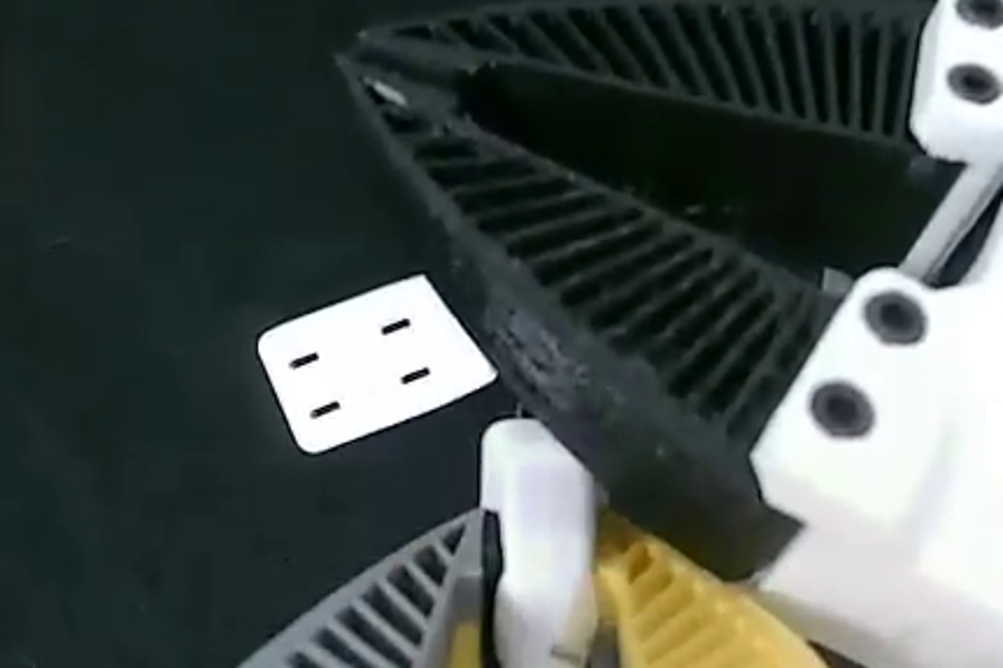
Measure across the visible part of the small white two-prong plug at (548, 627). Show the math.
True span ≈ 1.1 cm
Endpoints: (494, 627), (594, 627)
Span in the image = 594 - 494 = 100 px
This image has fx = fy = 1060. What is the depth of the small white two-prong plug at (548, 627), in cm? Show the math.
Distance from the camera = focal length * true span / span in the image = 1060 * 1.1 / 100 = 11.7 cm
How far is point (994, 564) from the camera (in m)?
0.10
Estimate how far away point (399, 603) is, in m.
0.11
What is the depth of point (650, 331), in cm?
11.0
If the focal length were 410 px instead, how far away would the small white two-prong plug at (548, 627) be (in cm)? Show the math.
Distance from the camera = focal length * true span / span in the image = 410 * 1.1 / 100 = 4.5 cm
